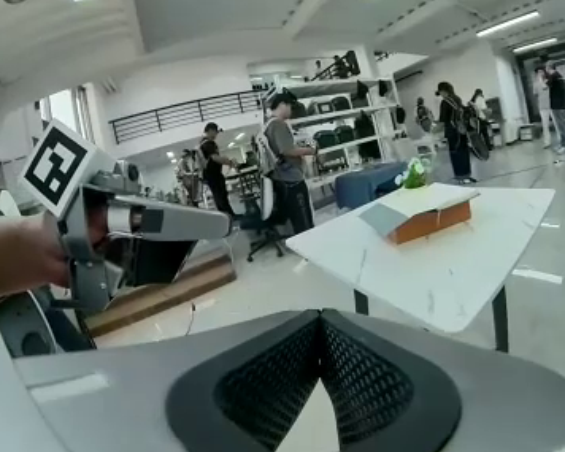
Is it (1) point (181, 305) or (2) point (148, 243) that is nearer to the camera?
(2) point (148, 243)

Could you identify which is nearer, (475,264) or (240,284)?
(475,264)

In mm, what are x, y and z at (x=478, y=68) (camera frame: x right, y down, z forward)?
(4313, -3484, 3555)

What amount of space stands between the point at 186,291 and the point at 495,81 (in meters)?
6.811

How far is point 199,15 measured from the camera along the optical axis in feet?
6.765

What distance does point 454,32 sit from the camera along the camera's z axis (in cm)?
324.1

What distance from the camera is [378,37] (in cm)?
328.5

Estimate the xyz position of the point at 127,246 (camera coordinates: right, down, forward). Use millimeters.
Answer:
(-154, 23, 226)

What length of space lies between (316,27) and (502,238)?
12.723ft

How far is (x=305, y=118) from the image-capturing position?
2612 millimetres

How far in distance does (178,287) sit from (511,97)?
7.388 meters

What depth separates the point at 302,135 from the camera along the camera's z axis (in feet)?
9.096

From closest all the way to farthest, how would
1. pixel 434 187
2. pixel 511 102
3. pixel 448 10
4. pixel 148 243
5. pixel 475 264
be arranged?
pixel 148 243 → pixel 475 264 → pixel 434 187 → pixel 448 10 → pixel 511 102

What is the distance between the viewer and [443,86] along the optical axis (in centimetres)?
262.6

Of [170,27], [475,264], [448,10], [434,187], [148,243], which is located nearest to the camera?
[148,243]

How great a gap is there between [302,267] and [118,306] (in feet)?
6.685

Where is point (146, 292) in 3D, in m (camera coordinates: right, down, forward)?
(-1.502, 0.750, 2.545)

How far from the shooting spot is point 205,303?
221.3 cm

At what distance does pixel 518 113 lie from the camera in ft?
11.981

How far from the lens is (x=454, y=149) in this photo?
2859 millimetres

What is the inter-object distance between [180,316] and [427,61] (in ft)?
22.286

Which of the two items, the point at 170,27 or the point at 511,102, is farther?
the point at 511,102

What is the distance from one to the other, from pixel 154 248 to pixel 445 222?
0.672 meters
